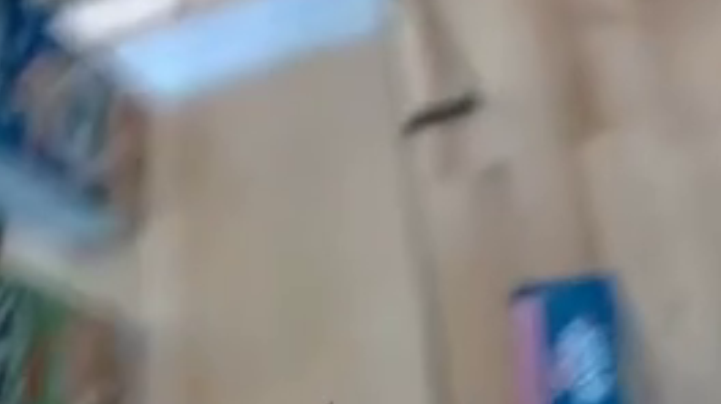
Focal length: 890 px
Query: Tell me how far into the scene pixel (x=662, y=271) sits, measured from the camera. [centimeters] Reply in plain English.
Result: Pixel (x=662, y=271) sits about 44.0cm away.
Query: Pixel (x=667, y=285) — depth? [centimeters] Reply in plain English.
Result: About 43.5cm from the camera.
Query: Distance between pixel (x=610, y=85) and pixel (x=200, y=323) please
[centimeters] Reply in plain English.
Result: About 26.9cm.
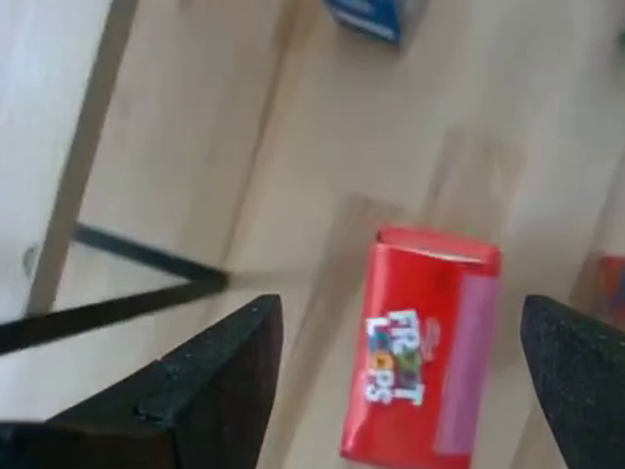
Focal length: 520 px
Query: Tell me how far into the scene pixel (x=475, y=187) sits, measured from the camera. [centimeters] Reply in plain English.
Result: Pixel (x=475, y=187) sits about 26.5cm away.
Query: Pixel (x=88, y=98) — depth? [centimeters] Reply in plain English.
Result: About 15.8cm from the camera.
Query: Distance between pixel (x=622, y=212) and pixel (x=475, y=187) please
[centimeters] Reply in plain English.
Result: About 7.4cm.
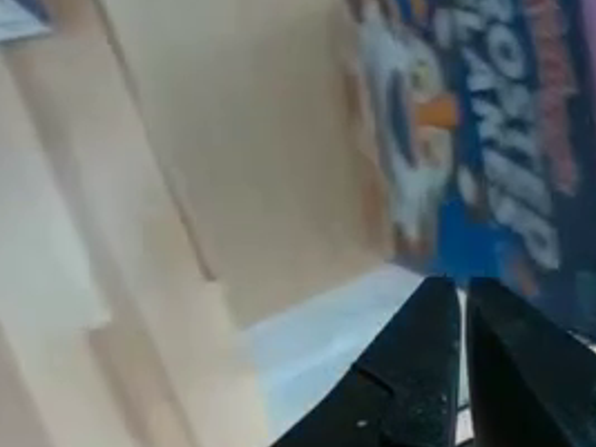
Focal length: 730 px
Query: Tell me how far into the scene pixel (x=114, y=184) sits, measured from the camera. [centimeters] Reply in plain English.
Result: Pixel (x=114, y=184) sits about 34.1cm away.
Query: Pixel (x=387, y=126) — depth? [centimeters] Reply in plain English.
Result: About 17.3cm from the camera.
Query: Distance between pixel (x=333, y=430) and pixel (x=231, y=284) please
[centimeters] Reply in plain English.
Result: About 14.0cm.
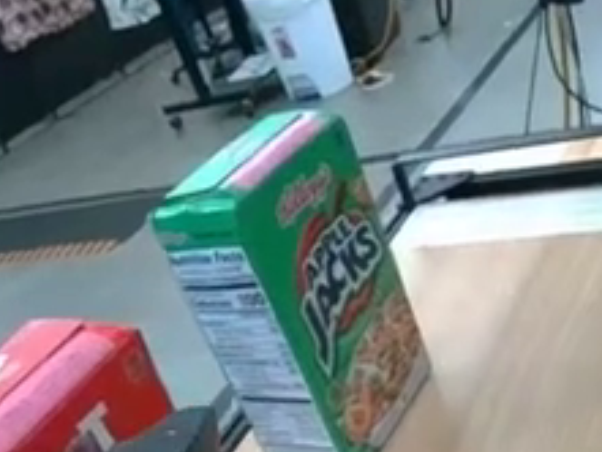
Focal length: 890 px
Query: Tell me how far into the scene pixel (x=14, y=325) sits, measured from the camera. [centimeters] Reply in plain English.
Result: Pixel (x=14, y=325) sits about 316.8cm away.
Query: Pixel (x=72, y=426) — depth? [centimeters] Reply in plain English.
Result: About 20.8cm from the camera.
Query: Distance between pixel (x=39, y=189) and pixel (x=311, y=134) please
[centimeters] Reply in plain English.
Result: About 441.0cm.
